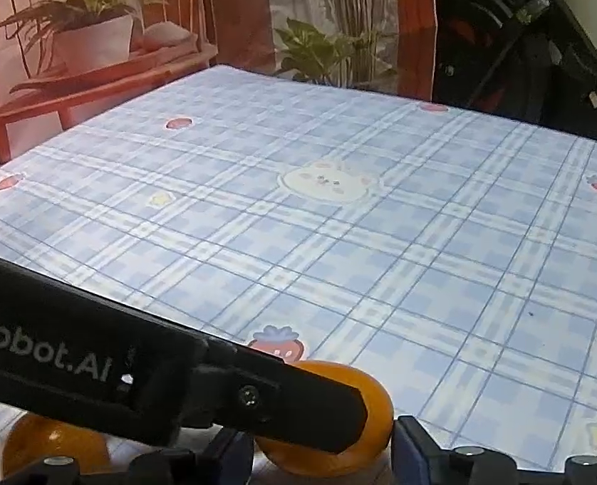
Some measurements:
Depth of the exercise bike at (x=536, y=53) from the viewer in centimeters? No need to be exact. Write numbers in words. One hundred centimetres
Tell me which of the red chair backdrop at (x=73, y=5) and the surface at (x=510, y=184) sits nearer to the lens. The surface at (x=510, y=184)
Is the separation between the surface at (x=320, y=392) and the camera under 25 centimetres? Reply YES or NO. YES
